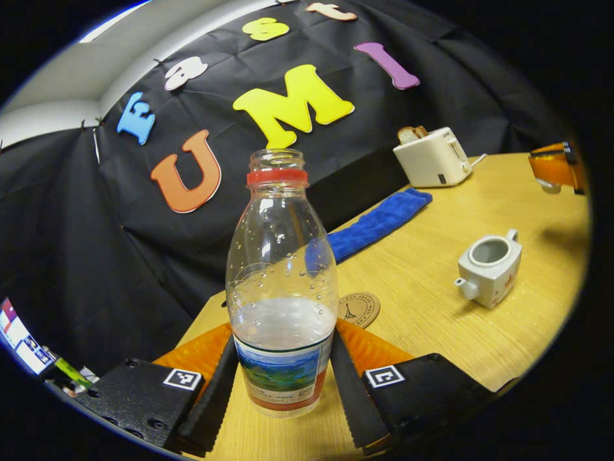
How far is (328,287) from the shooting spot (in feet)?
0.31

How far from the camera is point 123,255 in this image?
55.7cm

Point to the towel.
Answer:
(373, 223)

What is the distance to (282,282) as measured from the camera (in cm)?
8.5

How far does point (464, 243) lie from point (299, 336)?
28.8 centimetres

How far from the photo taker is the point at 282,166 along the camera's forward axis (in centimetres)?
9.1

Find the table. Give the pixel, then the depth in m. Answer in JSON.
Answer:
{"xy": [445, 323], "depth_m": 0.153}

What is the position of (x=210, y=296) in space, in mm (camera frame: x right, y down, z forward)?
(-362, 288, 690)

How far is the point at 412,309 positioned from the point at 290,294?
190 mm

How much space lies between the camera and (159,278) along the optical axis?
643mm

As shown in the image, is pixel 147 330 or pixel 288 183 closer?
pixel 288 183

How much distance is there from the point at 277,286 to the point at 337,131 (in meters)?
0.63

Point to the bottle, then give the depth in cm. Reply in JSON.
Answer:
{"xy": [281, 303], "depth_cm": 8.4}

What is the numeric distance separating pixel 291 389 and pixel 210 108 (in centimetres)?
86.3

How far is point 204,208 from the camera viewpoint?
0.62 m

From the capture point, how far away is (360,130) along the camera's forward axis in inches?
22.77

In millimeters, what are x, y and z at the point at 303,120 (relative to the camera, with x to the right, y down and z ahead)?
(-2, -396, 572)

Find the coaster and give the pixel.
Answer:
[358,307]

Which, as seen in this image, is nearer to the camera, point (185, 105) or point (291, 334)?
point (291, 334)

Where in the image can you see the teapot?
(490, 267)

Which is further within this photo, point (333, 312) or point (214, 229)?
point (214, 229)

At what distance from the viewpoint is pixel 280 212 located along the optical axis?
0.296 ft
